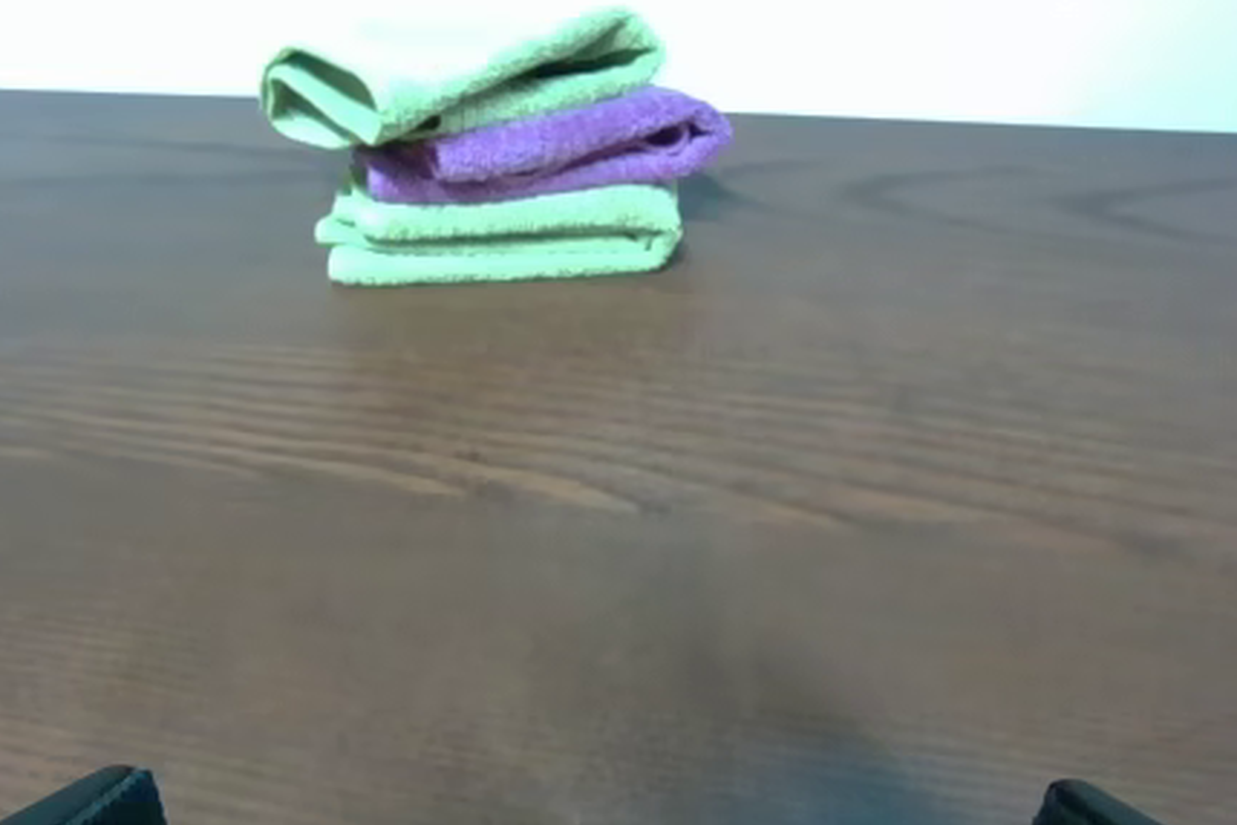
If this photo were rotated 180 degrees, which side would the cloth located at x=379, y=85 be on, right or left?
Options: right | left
right
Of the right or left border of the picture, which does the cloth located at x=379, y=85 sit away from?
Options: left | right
right
